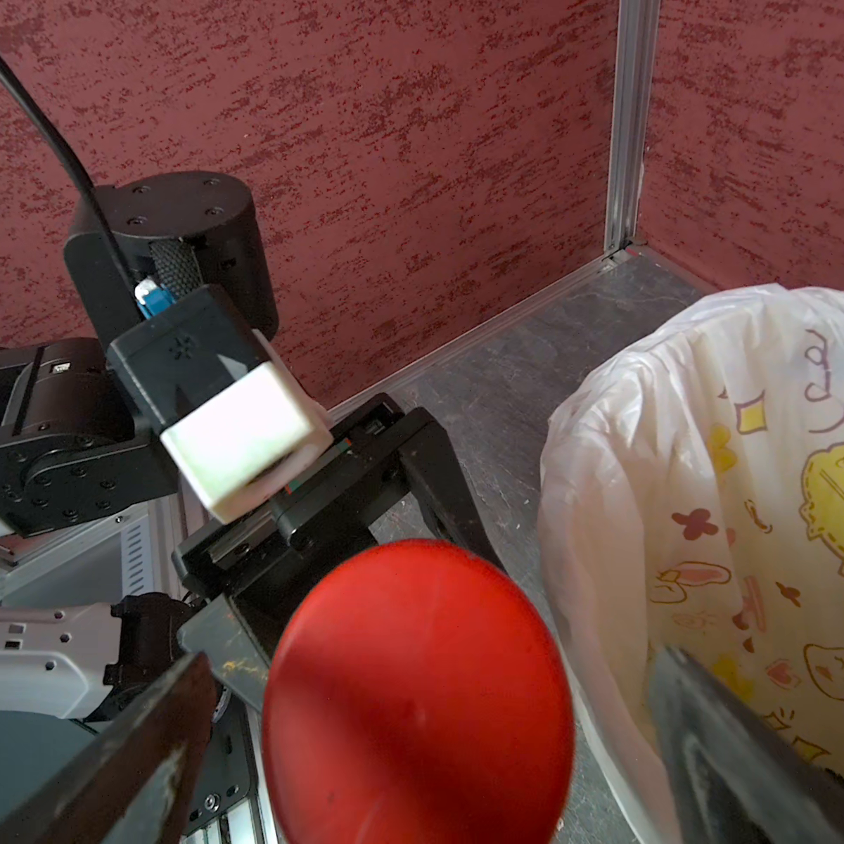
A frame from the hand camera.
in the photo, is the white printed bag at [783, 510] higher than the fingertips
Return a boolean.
true
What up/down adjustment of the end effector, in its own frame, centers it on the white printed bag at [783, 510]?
0.076 metres down
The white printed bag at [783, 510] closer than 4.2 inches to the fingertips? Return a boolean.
false
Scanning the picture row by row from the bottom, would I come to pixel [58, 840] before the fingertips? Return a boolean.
true
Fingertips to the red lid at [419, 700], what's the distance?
0.004 metres
